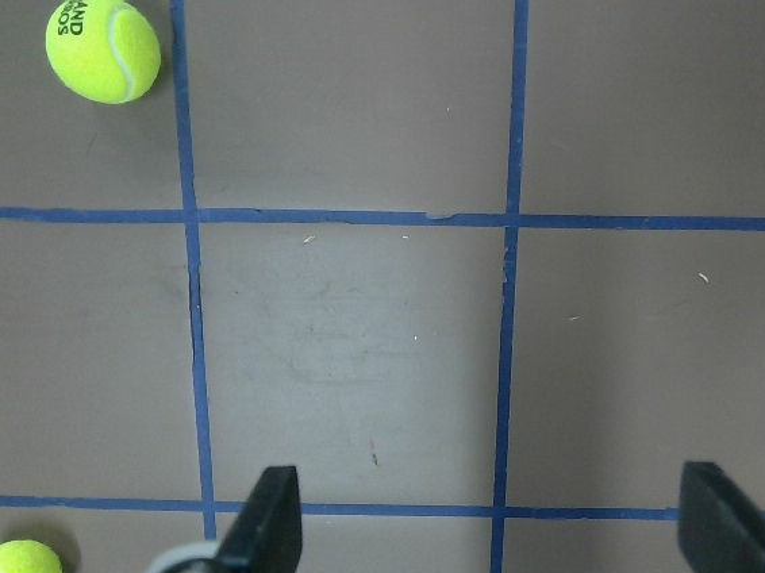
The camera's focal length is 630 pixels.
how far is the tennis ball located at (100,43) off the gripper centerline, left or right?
It comes to 229 mm to the left.

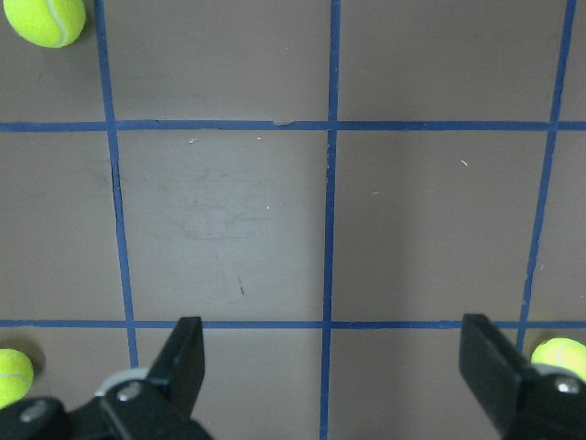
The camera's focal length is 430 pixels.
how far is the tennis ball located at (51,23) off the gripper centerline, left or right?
It comes to 244 mm to the left.

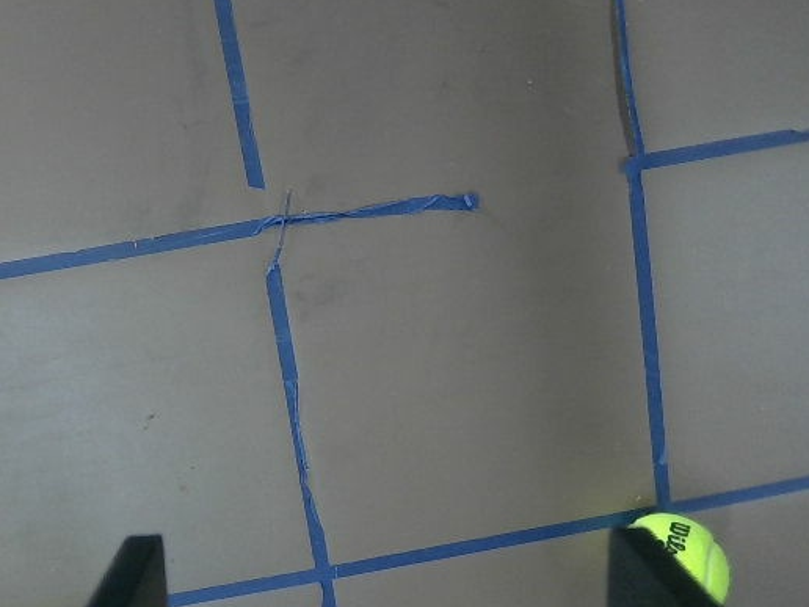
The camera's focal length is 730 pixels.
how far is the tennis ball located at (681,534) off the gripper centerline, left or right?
It comes to 206 mm to the right.

